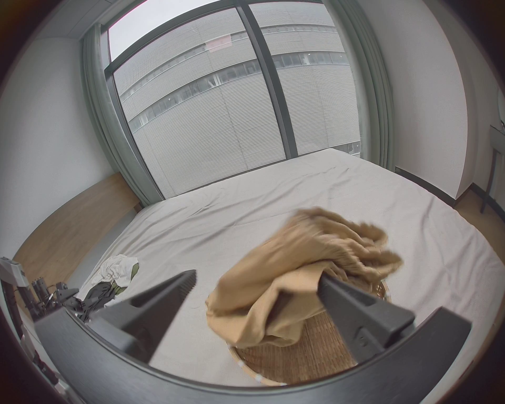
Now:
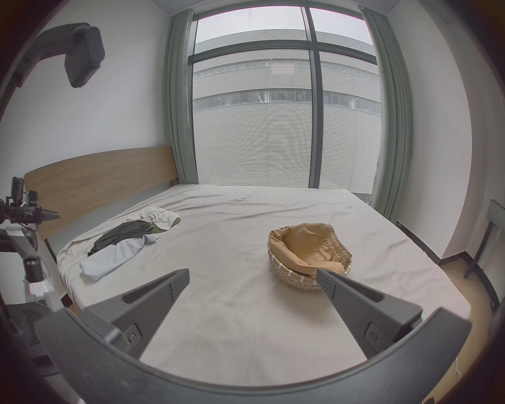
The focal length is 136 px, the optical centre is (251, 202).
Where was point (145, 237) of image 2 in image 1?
[105, 306]
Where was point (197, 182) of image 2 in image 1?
[162, 198]
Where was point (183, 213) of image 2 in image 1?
[142, 253]
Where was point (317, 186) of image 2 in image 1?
[296, 155]
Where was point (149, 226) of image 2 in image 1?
[110, 287]
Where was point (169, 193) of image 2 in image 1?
[133, 226]
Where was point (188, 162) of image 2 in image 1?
[143, 181]
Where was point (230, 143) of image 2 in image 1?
[178, 141]
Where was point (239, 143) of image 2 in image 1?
[188, 137]
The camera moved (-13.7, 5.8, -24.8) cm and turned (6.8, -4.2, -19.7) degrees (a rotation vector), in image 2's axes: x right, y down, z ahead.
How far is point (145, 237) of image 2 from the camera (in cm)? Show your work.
Match in image 1: (105, 306)
Lens distortion: too large to triangulate
Depth ≈ 52.3 cm
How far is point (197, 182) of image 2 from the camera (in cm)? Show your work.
Match in image 1: (162, 198)
Lens distortion: too large to triangulate
Depth ≈ 158.1 cm
